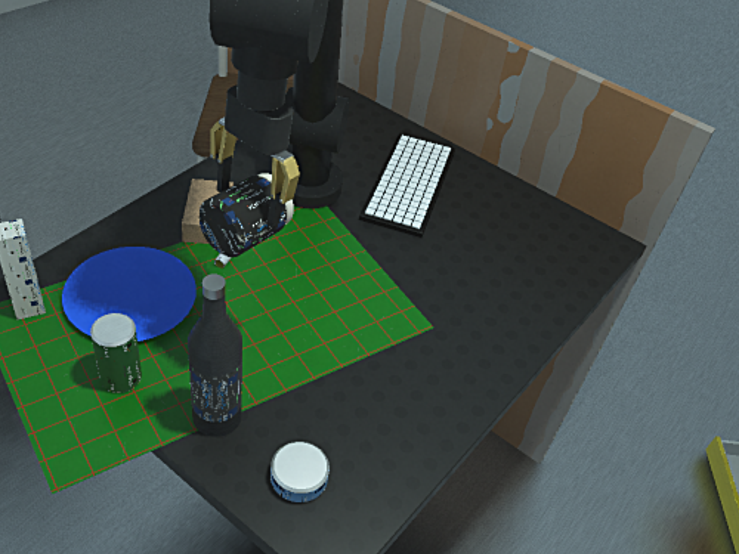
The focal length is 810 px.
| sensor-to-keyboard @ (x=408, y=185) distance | 5.5 ft |
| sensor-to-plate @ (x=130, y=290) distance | 4.6 ft |
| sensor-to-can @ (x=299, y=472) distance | 3.8 ft |
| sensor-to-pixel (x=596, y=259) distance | 5.3 ft |
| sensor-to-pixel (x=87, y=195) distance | 9.0 ft |
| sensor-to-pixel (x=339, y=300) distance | 4.7 ft |
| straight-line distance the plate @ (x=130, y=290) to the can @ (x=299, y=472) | 1.6 ft |
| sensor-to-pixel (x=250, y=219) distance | 3.5 ft |
